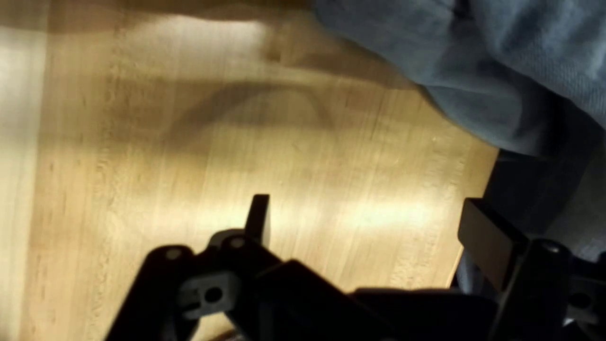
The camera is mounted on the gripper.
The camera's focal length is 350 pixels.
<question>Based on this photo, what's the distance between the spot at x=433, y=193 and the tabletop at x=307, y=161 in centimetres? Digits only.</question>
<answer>8.8</answer>
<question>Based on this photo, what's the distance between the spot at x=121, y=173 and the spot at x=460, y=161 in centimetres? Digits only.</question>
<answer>20.0</answer>
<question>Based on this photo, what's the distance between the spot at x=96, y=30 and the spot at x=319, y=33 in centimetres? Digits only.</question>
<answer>10.6</answer>
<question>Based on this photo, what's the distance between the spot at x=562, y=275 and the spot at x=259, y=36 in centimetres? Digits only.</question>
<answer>15.7</answer>
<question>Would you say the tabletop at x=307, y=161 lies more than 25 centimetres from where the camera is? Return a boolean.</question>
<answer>false</answer>
